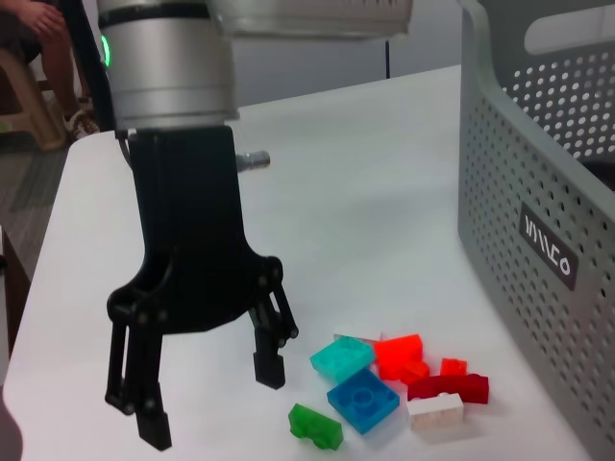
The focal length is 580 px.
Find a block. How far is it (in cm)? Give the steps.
Location: (381, 387)
Opposite edges: (346, 379), (383, 420)
Span in pixels = sqrt((383 - 346)^2 + (420 - 379)^2) = 55 px
True span ≈ 3.3 cm
Depth = focal length * true span / span in pixels = 580 * 3.3 / 55 = 34.8 cm
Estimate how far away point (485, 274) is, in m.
0.41
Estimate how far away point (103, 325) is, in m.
0.45
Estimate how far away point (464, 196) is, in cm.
42.9
